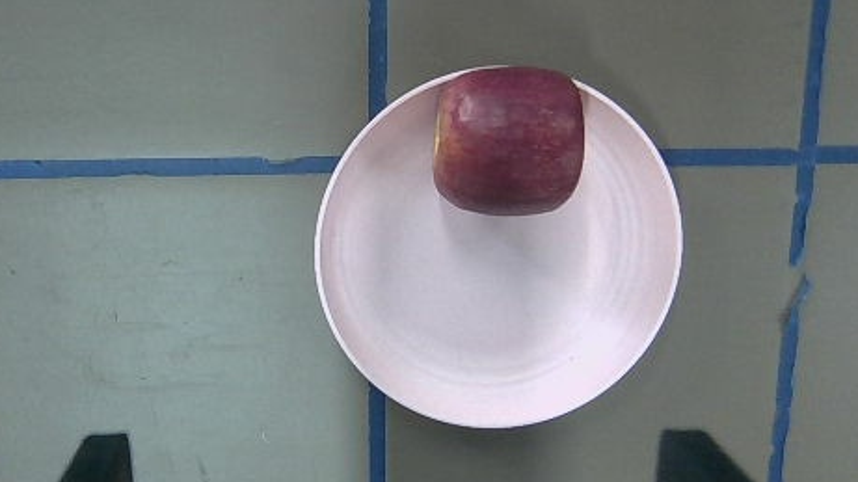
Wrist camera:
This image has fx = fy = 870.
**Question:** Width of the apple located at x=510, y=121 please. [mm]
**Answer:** 70 mm

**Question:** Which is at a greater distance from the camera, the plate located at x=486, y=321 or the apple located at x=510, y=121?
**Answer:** the plate

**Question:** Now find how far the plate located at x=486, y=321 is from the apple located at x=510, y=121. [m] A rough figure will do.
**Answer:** 0.14 m

